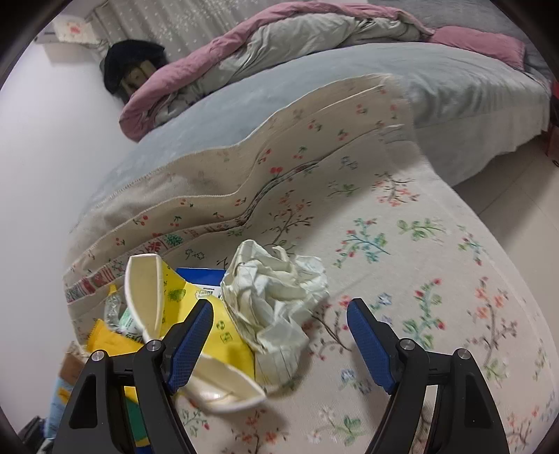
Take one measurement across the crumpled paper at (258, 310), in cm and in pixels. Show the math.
True span ≈ 5.8 cm
Opposite edges: (221, 294), (302, 329)
Span in the image = √((302 − 221)² + (329 − 294)²) = 88 px
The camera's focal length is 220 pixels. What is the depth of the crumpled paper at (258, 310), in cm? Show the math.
Depth = focal length × true span ÷ span in the image = 220 × 5.8 ÷ 88 = 14.5 cm
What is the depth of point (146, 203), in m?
0.183
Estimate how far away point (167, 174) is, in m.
0.182
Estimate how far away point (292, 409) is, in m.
0.123
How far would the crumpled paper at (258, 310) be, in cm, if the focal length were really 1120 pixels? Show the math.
Depth = focal length × true span ÷ span in the image = 1120 × 5.8 ÷ 88 = 73.8 cm
